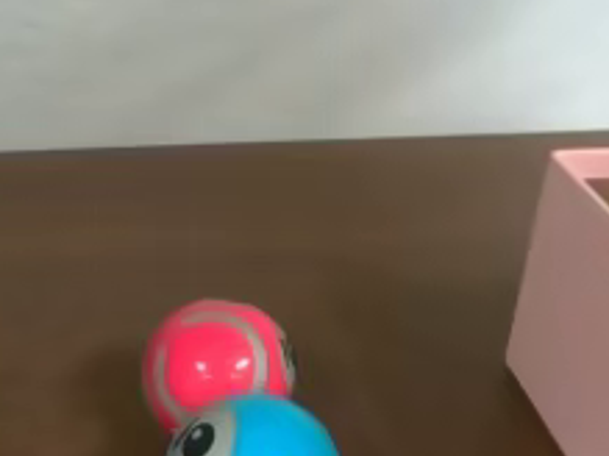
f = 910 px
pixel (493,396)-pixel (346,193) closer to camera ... pixel (493,396)
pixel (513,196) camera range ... 57.9 cm
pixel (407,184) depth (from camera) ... 58.8 cm
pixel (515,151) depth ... 64.2 cm
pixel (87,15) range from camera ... 57.4 cm
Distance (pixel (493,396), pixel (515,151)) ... 27.5 cm
